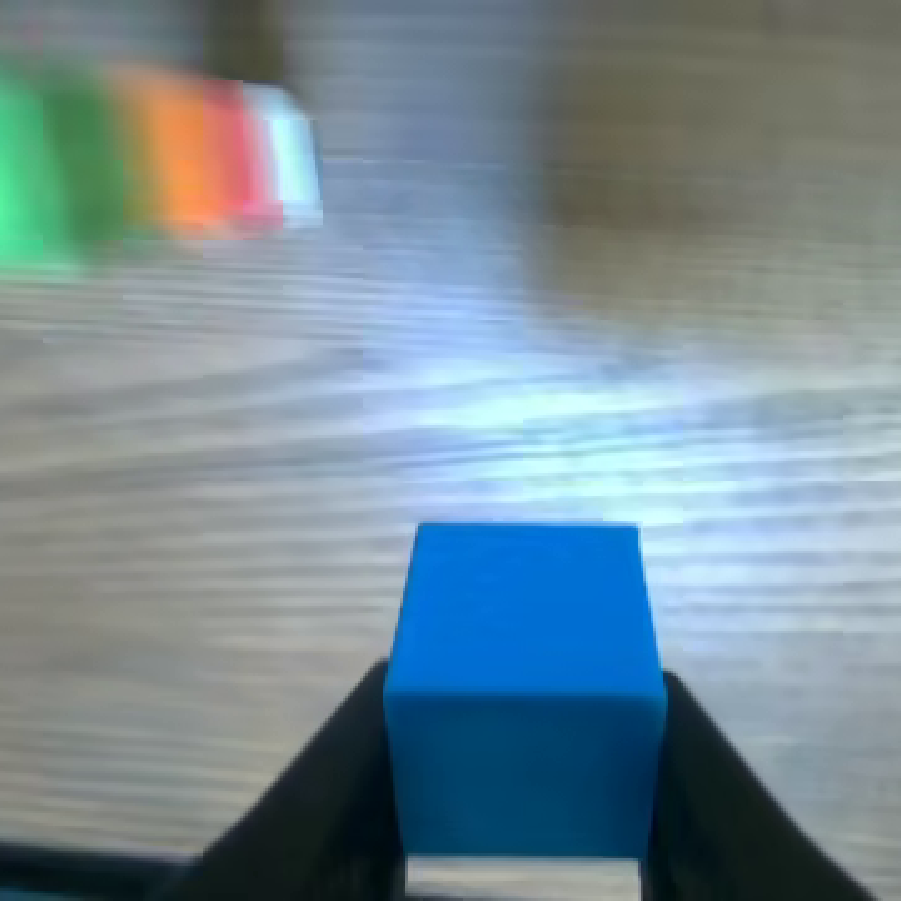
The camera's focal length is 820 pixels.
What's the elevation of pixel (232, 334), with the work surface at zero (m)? 0.000
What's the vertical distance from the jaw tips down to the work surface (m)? 0.114
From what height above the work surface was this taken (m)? 0.190
